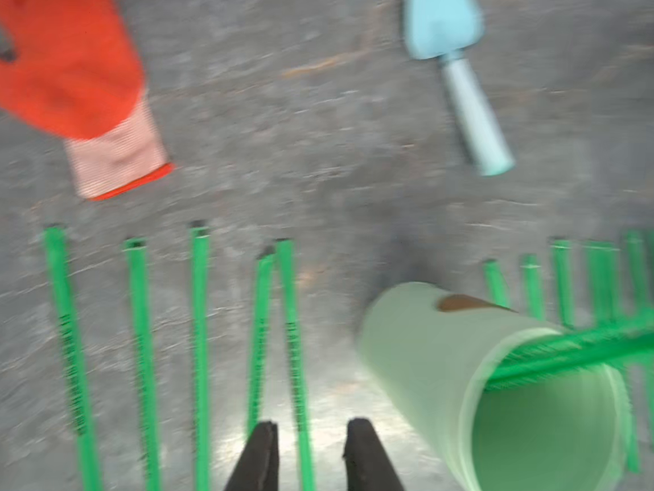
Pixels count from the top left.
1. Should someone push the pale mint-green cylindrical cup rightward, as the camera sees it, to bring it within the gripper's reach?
No.
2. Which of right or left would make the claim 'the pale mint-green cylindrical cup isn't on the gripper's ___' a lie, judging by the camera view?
Right.
